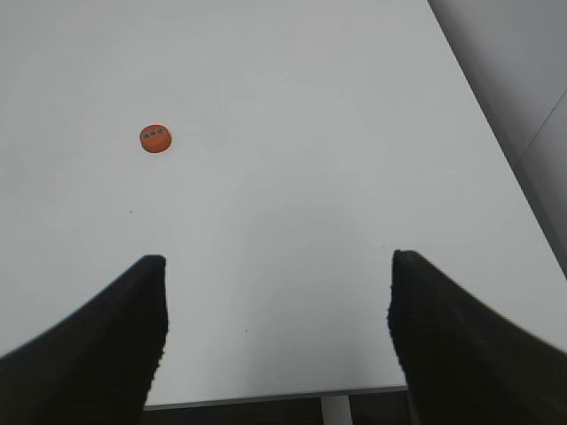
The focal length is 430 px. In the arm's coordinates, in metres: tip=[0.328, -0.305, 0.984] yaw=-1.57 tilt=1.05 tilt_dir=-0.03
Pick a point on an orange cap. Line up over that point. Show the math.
Orange cap: at (154, 136)
Where the gripper would land: (263, 420)
Gap right in the picture ≈ -0.110 m
Gap up in the picture ≈ 0.251 m
Picture right, in the arm's axes = (cos(yaw), sin(yaw)) = (cos(-1.57), sin(-1.57)) = (0.001, -1.000)
Picture up, in the arm's axes = (-sin(yaw), cos(yaw)) = (1.000, 0.001)
Move = gap right * picture right + gap up * picture up = -0.110 * (0.001, -1.000) + 0.251 * (1.000, 0.001) = (0.251, 0.110) m
New position = tip + move = (0.328, -0.305) + (0.251, 0.110) = (0.579, -0.195) m
Length of the move = sqrt(0.251^2 + 0.110^2) = 0.274 m
Lined up already (within 0.02 m)? 0.274 >= 0.02, so no
